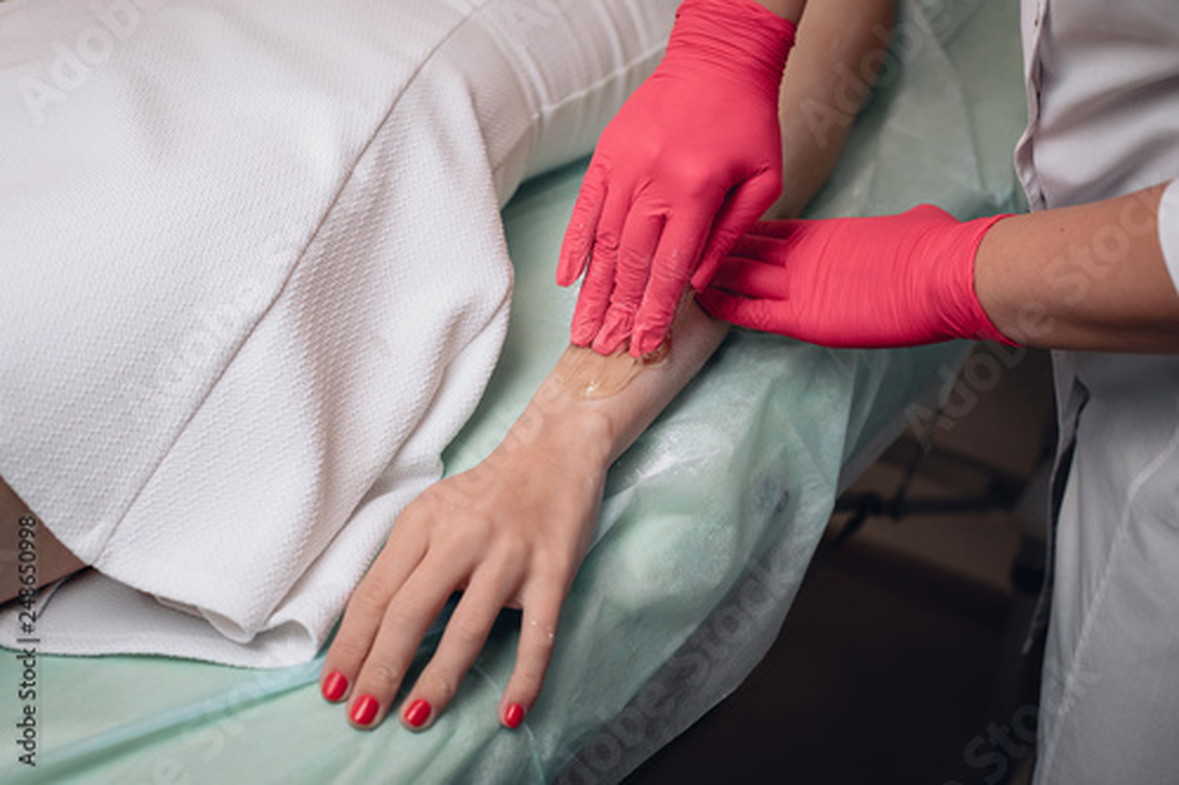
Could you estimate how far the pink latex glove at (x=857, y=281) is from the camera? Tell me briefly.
Roughly 0.641 metres.
